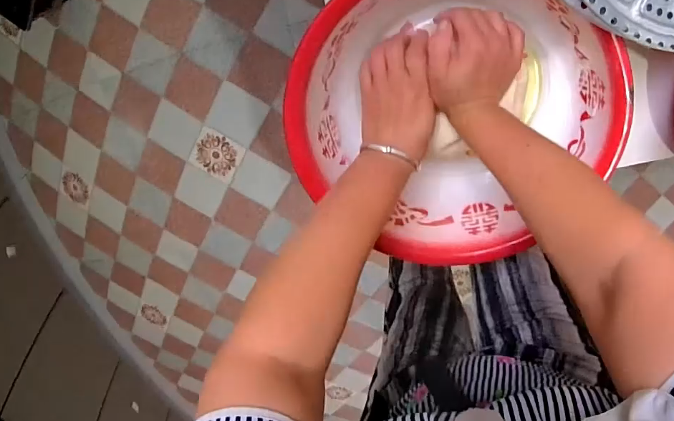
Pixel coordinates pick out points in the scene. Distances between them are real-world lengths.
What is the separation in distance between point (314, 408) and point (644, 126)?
1.770ft

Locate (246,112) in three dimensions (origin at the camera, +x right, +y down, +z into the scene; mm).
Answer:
(-238, -243, 1099)

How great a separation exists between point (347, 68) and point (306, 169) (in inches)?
5.05

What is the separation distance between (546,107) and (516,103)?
66 mm

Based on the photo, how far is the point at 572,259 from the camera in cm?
30.0

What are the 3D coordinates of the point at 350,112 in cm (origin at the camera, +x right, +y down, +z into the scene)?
(1.4, -11.3, 50.5)

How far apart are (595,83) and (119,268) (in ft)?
5.182

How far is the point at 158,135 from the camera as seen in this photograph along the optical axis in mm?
1166

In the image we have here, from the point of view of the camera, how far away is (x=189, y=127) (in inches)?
44.98

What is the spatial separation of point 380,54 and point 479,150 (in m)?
0.144

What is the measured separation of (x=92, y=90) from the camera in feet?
3.675

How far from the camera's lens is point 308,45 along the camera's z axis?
1.234ft

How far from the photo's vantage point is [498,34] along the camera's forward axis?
0.379m

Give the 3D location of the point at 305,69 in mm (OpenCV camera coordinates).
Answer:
(-33, -129, 397)

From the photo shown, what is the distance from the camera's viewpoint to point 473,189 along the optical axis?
551mm

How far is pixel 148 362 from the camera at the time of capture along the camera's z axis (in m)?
1.741

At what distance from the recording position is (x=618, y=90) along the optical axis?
0.366 meters
